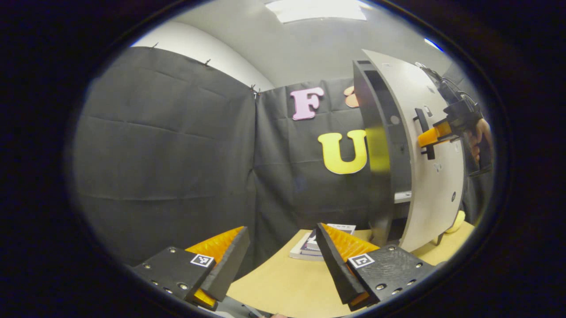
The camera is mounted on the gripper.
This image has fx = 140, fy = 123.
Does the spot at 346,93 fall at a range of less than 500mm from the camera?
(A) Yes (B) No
B

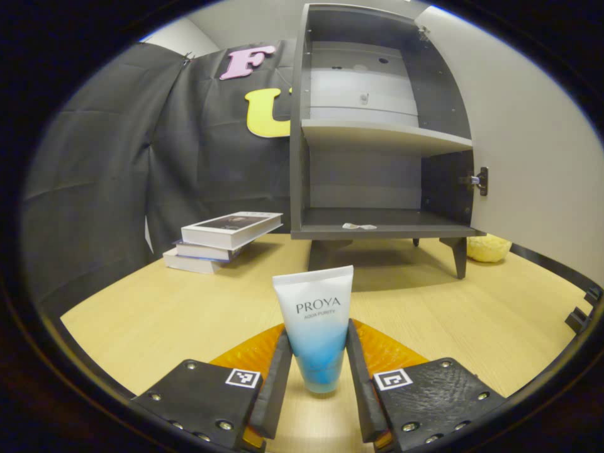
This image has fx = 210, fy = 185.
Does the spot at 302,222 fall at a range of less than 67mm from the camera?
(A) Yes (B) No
B

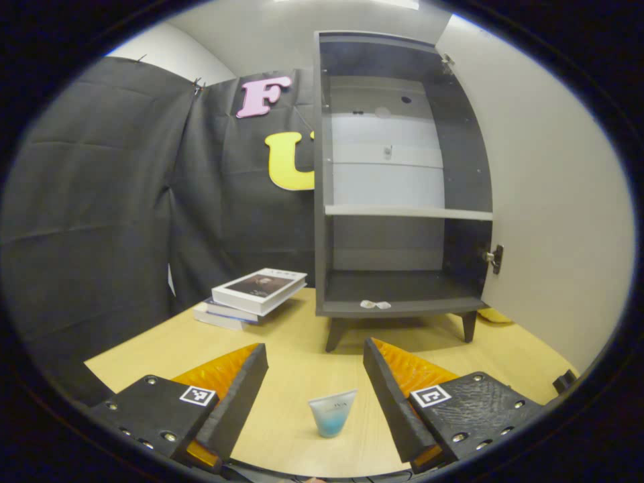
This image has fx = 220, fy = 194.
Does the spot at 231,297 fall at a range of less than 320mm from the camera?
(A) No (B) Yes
B

